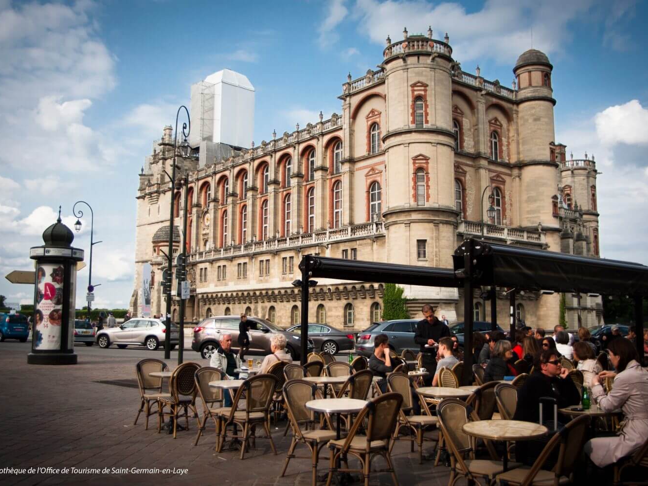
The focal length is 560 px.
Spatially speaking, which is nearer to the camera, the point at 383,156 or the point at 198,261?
the point at 383,156

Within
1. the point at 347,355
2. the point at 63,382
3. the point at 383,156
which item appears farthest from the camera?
the point at 383,156

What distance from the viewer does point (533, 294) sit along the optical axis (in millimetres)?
42120

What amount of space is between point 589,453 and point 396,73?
119 ft

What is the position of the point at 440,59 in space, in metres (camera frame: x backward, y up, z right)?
(-38.81, 12.63, 8.03)

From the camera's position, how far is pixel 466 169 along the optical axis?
42089mm

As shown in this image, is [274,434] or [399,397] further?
[274,434]

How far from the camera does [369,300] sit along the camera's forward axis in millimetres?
40307

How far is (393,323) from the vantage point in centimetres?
2457

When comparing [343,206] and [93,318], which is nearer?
[343,206]

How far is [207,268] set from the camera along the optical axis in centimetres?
5922

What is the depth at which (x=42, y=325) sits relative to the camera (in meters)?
18.9

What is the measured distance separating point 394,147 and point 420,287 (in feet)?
31.7

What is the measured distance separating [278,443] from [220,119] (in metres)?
68.7

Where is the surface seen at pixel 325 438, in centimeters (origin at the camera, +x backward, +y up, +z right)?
(-634, -220, 2)

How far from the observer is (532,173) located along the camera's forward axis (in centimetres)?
4424

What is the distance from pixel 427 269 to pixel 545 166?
34101 mm

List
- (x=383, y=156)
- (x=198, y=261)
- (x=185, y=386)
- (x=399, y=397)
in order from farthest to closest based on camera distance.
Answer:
(x=198, y=261), (x=383, y=156), (x=185, y=386), (x=399, y=397)

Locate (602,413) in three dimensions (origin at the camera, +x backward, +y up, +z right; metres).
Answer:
(-6.10, -1.85, 3.02)

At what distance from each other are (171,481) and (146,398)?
2919 mm

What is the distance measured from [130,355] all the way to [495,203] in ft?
98.2

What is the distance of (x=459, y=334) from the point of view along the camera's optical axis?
26562mm

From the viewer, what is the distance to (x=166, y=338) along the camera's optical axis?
70.7 ft
